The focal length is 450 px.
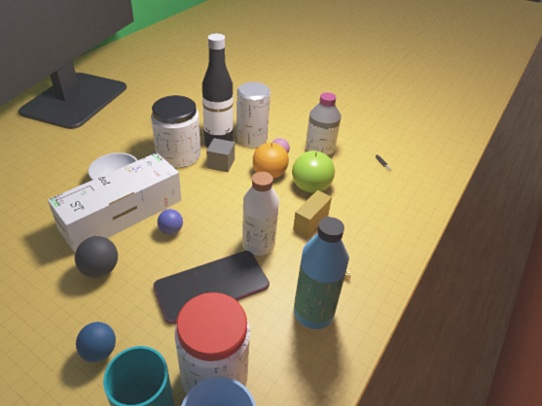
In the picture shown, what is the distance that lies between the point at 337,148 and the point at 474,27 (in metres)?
0.865

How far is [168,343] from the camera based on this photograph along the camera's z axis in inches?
23.72

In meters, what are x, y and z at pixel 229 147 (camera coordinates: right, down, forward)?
(-0.081, -0.108, 0.859)

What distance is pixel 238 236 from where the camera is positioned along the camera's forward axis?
2.464 feet

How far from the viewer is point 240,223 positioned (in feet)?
2.534

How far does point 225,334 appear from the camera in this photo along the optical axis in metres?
0.482

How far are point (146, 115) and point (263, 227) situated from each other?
0.486 meters

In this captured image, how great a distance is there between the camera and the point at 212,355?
46.6cm

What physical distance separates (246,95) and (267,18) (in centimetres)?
73.6

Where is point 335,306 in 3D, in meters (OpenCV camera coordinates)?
(0.084, 0.137, 0.615)

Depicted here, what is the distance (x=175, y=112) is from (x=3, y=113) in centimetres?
47.4

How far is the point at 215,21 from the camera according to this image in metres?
1.431

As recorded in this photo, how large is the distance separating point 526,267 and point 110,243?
5.255 feet

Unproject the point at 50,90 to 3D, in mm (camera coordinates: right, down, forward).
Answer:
(-536, -272, 1044)

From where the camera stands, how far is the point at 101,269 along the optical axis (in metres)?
0.638

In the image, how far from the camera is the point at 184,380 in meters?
0.526

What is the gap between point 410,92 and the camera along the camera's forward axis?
1141 millimetres
